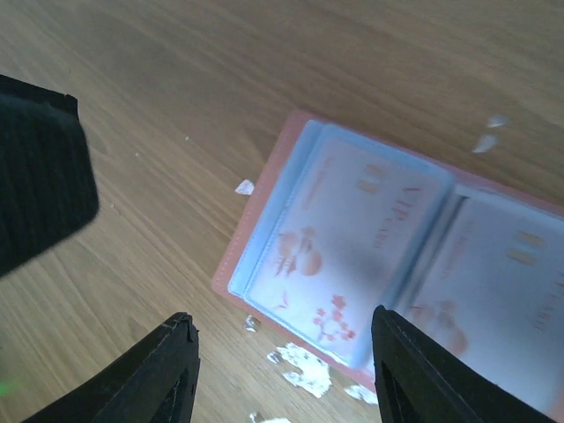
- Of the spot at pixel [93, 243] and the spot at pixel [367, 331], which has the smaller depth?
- The spot at pixel [367, 331]
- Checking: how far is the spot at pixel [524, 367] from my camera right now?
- 5.0 inches
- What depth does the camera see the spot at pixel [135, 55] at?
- 9.1 inches
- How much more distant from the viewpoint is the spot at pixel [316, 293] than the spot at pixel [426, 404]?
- 3.5 inches
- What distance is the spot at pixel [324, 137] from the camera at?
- 6.4 inches
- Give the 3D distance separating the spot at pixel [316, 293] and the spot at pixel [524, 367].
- 3.3 inches
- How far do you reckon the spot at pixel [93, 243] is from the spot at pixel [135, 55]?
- 5.1 inches
